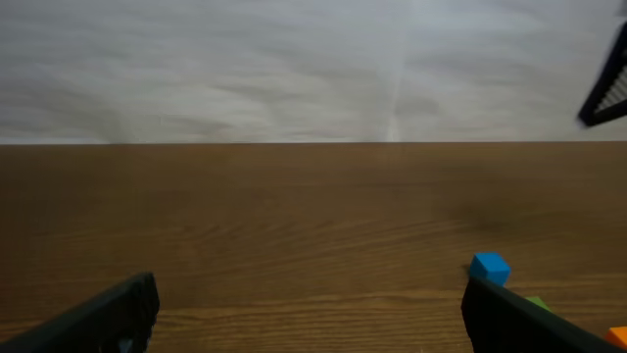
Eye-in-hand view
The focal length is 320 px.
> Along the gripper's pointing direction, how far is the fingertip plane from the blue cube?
roughly 19.2 cm
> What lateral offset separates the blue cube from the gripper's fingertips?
right 17.9 cm
